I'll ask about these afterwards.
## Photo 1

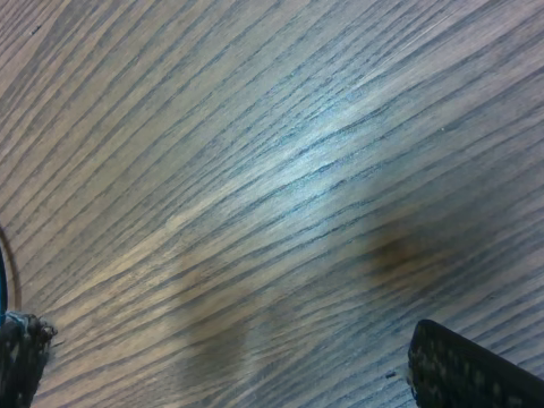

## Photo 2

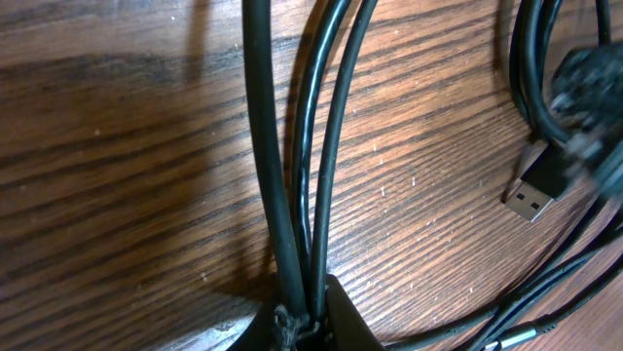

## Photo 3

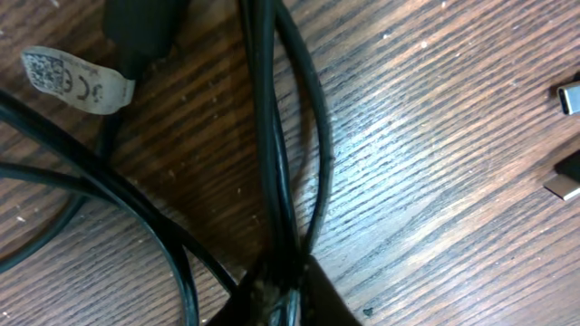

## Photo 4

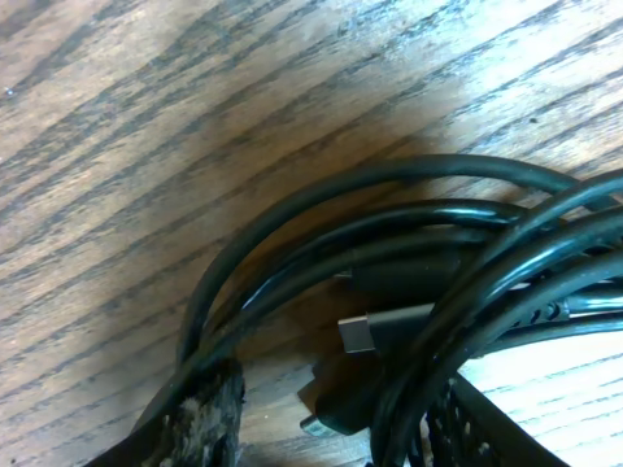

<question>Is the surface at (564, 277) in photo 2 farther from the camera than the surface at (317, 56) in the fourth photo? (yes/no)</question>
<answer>yes</answer>
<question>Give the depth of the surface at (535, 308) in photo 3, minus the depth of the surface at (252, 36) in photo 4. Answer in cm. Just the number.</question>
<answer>5.6</answer>
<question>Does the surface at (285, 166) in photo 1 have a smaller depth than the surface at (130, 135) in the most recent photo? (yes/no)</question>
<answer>no</answer>
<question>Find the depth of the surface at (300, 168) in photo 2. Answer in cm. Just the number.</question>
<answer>8.4</answer>
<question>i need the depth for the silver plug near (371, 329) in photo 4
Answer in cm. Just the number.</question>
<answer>8.6</answer>
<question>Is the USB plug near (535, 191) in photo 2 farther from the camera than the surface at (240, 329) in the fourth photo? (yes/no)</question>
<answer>yes</answer>
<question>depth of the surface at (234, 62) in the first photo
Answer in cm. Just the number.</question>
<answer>15.0</answer>
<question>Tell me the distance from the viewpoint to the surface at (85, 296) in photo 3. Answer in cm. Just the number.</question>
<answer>9.2</answer>
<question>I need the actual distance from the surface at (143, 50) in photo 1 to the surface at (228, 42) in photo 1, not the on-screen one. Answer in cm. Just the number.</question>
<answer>4.1</answer>
